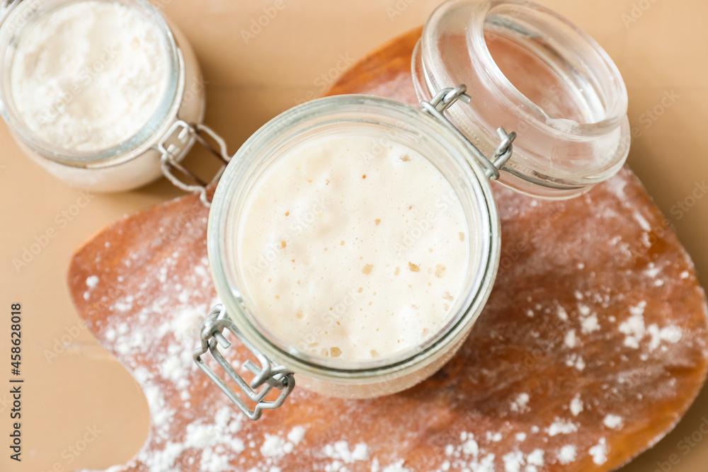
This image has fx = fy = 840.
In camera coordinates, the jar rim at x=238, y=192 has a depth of 11.4 in.
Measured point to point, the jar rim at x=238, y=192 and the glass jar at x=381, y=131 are 2.2 in apart.
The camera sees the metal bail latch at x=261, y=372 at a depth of 11.3 in.
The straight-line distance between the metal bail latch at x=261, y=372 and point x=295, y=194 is 2.5 in.
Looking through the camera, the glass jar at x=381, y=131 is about 11.9 in away.
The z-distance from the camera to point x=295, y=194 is 11.7 in.
